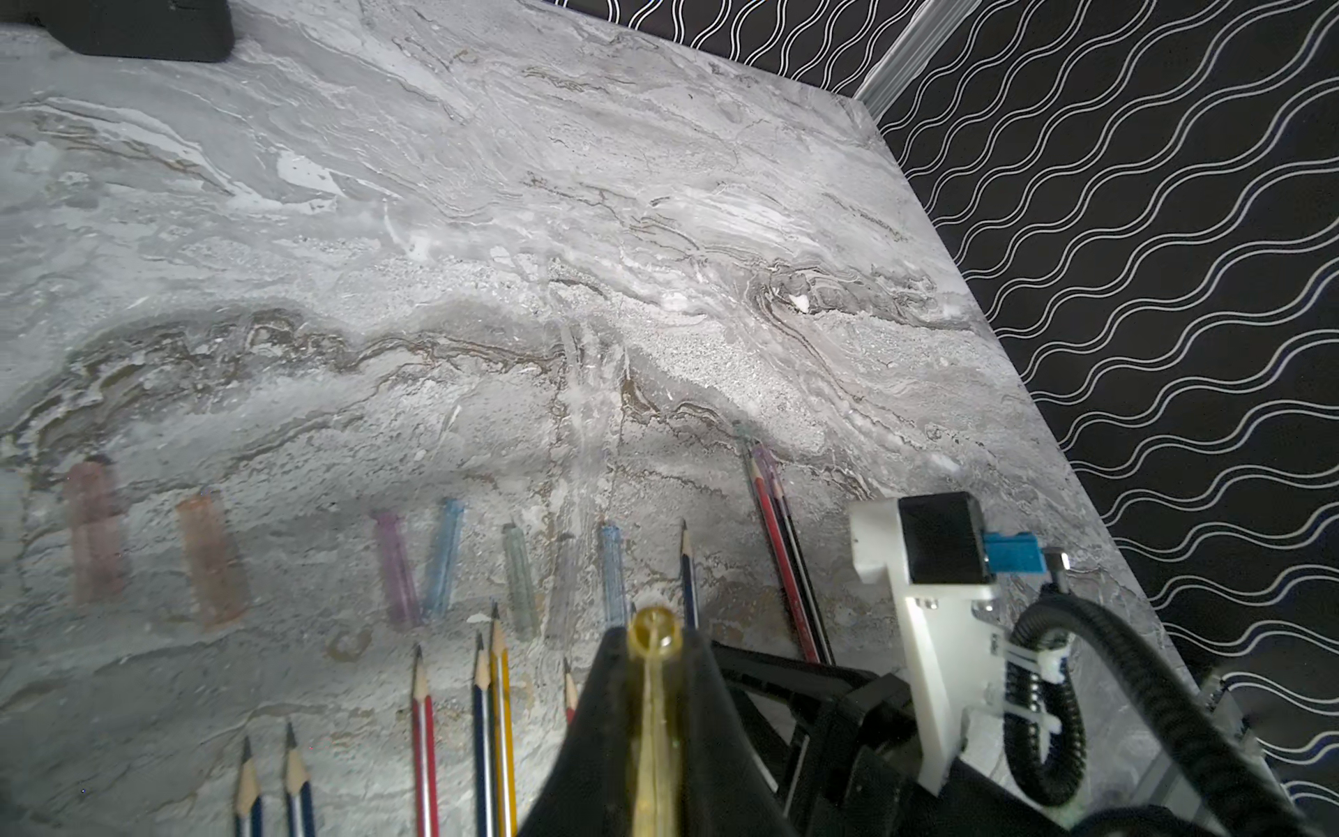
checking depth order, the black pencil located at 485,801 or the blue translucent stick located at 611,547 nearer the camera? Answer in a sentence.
The black pencil is closer to the camera.
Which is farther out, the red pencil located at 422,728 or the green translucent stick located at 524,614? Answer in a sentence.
The farther one is the green translucent stick.
